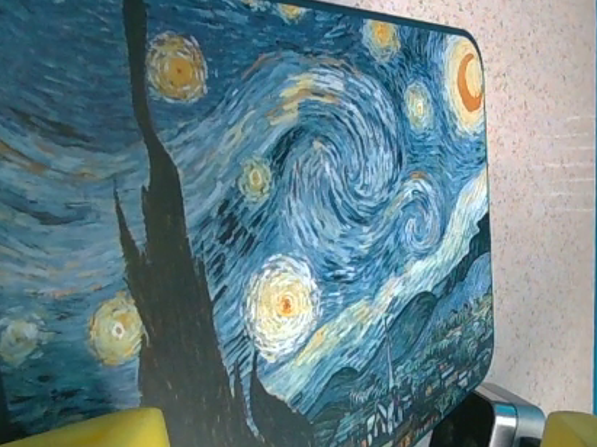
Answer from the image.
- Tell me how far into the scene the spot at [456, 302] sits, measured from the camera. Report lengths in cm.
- around 19.1 cm
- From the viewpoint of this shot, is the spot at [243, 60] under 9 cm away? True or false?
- false
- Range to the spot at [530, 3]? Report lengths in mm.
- around 439 mm
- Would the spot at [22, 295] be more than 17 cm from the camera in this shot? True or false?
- false
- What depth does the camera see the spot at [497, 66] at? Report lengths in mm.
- around 391 mm
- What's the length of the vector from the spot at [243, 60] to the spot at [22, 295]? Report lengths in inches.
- around 2.4 in
